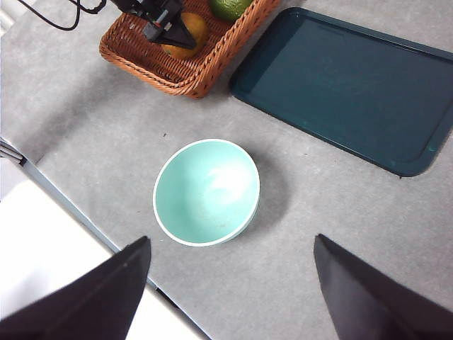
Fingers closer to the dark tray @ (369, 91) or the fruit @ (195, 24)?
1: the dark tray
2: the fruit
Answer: 1
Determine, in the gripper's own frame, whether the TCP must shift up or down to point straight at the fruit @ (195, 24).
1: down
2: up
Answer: 2
